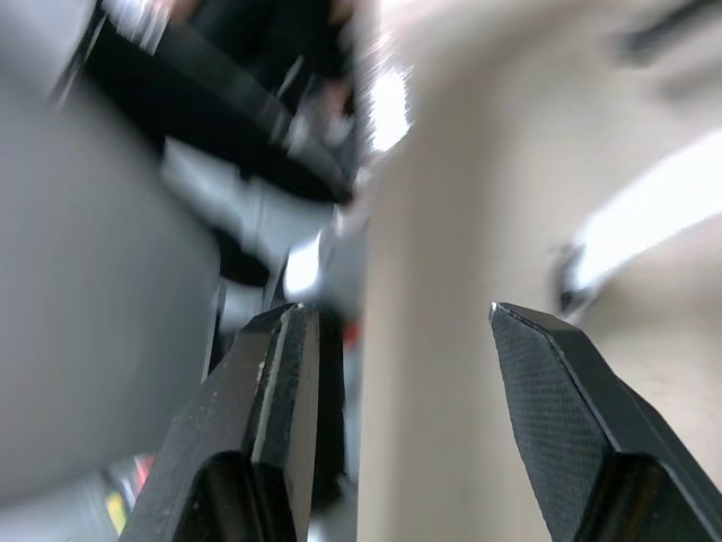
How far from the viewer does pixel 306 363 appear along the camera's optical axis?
0.071 meters

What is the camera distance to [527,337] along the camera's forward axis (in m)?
0.077

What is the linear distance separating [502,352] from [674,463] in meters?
0.040

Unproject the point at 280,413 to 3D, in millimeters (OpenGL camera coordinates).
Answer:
(-11, -19, -60)

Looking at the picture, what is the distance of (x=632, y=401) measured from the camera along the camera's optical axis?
6.2 centimetres

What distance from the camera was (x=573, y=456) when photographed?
63 millimetres

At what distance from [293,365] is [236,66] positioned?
0.666 ft

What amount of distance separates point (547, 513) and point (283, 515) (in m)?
0.043

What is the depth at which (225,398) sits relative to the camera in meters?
0.064

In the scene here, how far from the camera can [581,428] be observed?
62mm

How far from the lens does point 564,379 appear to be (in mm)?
67

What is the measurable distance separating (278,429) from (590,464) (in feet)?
0.140

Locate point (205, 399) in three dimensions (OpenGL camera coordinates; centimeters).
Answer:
(-2.3, -1.9, -6.5)

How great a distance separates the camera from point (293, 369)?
6.7 cm

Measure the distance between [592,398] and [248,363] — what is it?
0.169ft

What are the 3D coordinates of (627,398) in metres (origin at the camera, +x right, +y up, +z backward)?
(0.038, -0.018, -0.063)

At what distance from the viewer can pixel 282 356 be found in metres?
0.069
